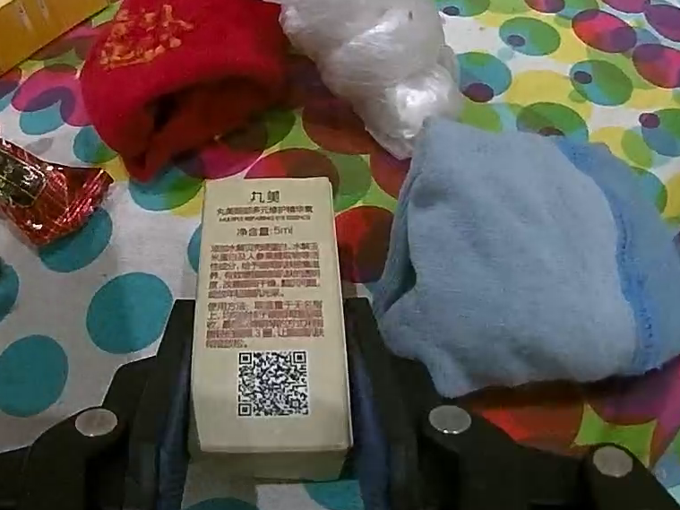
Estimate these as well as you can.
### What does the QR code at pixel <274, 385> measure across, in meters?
approximately 0.012 m

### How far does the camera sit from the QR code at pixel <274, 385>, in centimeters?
approximately 9.2 cm

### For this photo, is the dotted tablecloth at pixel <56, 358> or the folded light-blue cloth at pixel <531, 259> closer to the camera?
the folded light-blue cloth

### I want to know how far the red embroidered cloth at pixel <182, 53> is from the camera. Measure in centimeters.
approximately 14.5 cm

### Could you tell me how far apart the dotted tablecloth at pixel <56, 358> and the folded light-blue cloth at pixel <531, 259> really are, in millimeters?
approximately 118 mm

